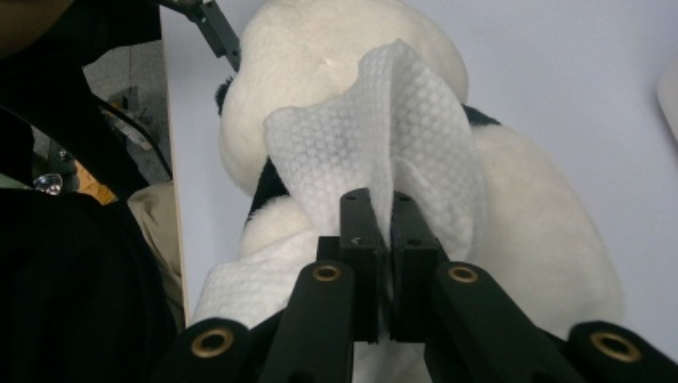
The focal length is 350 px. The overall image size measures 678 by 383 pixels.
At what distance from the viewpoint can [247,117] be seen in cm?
16.1

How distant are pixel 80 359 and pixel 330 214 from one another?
0.29 metres

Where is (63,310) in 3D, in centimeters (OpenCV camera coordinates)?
(-22.6, 9.8, 28.3)

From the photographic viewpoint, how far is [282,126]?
0.426 feet

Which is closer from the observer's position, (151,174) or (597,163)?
(597,163)

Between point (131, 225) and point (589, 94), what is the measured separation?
0.44 meters

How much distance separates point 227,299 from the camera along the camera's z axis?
9.4 centimetres

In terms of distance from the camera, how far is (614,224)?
208 millimetres

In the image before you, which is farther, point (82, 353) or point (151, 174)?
point (151, 174)

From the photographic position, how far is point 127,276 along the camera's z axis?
0.32 metres

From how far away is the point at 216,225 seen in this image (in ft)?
0.84

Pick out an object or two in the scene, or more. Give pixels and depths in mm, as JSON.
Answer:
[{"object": "white dimpled wipe", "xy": [384, 120], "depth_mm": 97}]

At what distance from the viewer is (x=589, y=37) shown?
27.9 cm

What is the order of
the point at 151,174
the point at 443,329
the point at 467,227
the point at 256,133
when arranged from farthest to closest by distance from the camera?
the point at 151,174, the point at 256,133, the point at 467,227, the point at 443,329

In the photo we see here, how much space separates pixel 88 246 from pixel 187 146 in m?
0.14

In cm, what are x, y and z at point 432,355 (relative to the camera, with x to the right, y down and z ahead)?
(1.9, 3.4, 7.2)

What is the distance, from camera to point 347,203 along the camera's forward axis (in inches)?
3.84

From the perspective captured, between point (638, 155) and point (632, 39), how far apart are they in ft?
0.37
